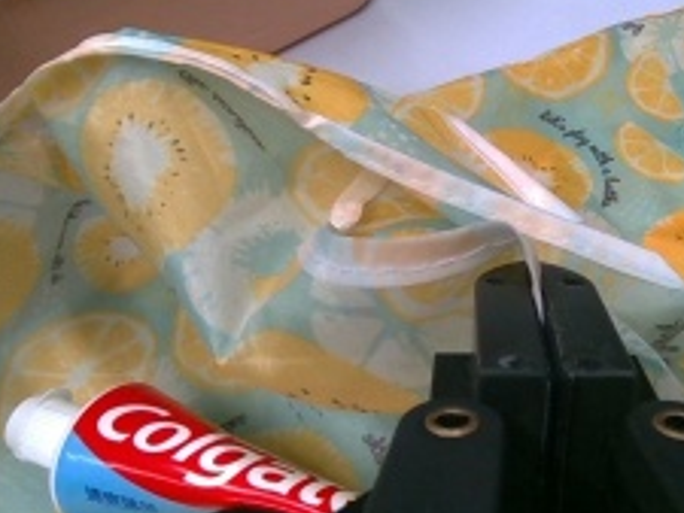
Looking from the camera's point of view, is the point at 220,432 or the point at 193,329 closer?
the point at 220,432

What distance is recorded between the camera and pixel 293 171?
0.535 feet

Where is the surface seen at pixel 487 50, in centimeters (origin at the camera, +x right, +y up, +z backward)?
(6.8, 9.6, -30.0)

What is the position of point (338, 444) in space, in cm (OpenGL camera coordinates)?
(0.0, -5.3, -18.9)

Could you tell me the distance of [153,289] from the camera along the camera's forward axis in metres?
0.24

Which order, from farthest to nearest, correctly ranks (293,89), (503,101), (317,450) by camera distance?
(503,101)
(317,450)
(293,89)

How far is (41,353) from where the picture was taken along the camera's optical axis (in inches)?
9.02

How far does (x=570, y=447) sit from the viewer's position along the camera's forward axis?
0.241 ft

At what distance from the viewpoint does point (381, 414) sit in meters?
0.19

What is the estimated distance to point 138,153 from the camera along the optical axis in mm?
168

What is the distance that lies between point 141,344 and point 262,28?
0.15m

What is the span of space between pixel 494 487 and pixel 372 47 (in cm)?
28.6

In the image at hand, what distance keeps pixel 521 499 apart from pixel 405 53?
0.27m

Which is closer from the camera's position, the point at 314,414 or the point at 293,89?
the point at 293,89

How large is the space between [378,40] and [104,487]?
0.23m

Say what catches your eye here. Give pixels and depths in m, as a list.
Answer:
- tube (183, 472): 0.150 m

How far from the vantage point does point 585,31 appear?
0.972 feet

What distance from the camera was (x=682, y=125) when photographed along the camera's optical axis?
0.786 feet
